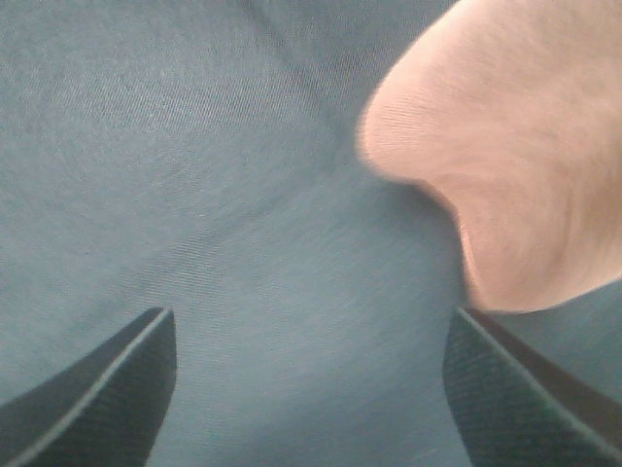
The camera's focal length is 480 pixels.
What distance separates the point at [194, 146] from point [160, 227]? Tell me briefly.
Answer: Around 6.1 cm.
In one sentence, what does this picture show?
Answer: It shows a gripper's two fingers over dark bluish-grey cloth, with a peach-coloured, soft-looking item at the upper right.
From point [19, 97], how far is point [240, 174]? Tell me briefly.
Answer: Best guess: 15.1 cm.
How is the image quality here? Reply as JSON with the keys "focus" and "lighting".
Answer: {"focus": "soft, with blurry areas", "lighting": "even, without harsh shadows"}
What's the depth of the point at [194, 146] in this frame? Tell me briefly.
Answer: Close to 33.8 cm.
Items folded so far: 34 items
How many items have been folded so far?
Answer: 34 items
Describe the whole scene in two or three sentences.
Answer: A dark blue-grey fabric with soft creases fills most of the view. A smooth, plain peach-coloured piece with a curved edge comes in from the upper right. Two dark grey gripper fingers reach in from the bottom corners.
